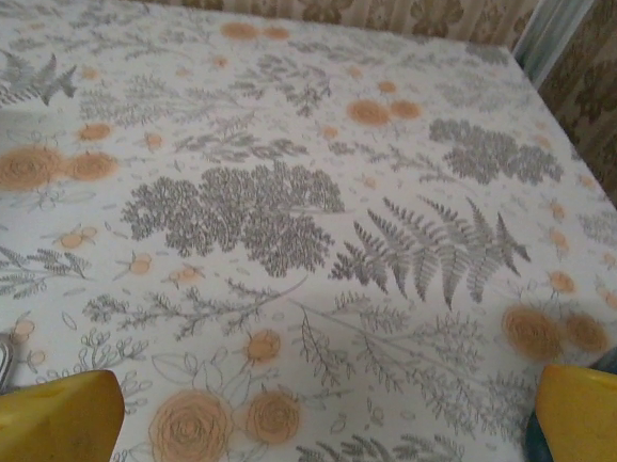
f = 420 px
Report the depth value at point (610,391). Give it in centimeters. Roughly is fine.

Approx. 7 centimeters.

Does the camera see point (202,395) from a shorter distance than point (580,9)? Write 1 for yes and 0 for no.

1

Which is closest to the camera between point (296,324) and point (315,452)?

Point (315,452).

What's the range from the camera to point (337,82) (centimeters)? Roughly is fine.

Approx. 42 centimeters.

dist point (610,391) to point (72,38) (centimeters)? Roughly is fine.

Approx. 49 centimeters.

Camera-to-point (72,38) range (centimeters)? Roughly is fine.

Approx. 41 centimeters.

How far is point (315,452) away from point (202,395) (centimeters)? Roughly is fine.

Approx. 7 centimeters.

